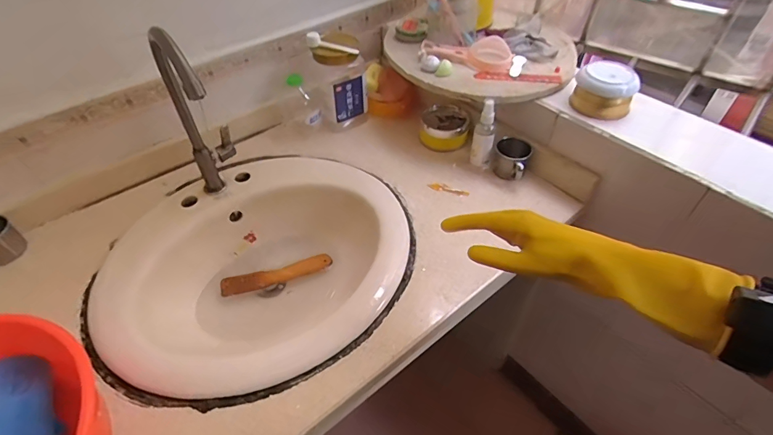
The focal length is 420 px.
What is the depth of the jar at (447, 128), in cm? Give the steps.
Edges: (419, 128), (469, 128)
Actual span parallel to the image plane ≈ 10.5 cm
Apparent span = 469 - 419 = 50 px
Distance = focal length * actual span / apparent span = 420 * 10.5 / 50 = 88.2 cm
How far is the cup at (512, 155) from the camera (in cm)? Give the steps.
Edges: (512, 137), (512, 180)
Actual span parallel to the image plane ≈ 8.3 cm
Apparent span = 180 - 137 = 43 px
Distance = focal length * actual span / apparent span = 420 * 8.3 / 43 = 81.1 cm
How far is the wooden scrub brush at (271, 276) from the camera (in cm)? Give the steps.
Edges: (220, 290), (332, 261)
Actual span parallel to the image plane ≈ 21.3 cm
Apparent span = sqrt((332 - 220)^2 + (290 - 261)^2) = 116 px
Distance = focal length * actual span / apparent span = 420 * 21.3 / 116 = 77.1 cm
